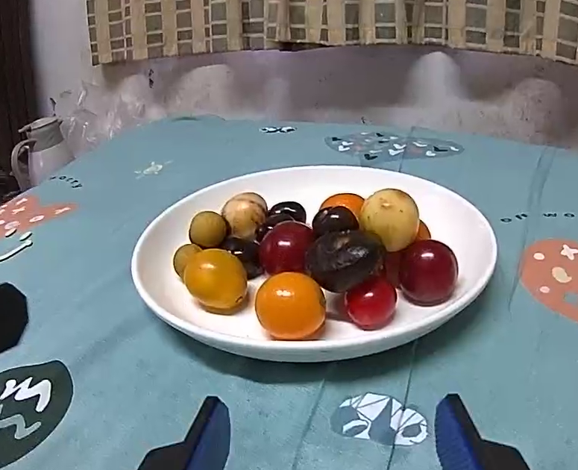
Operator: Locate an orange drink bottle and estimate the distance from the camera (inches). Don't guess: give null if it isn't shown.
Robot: null
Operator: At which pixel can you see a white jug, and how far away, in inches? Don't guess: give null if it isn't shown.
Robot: (36, 157), 38.2 in
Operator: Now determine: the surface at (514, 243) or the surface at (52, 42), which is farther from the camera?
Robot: surface at (52, 42)
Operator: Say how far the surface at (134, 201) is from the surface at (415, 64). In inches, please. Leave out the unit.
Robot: 31.2
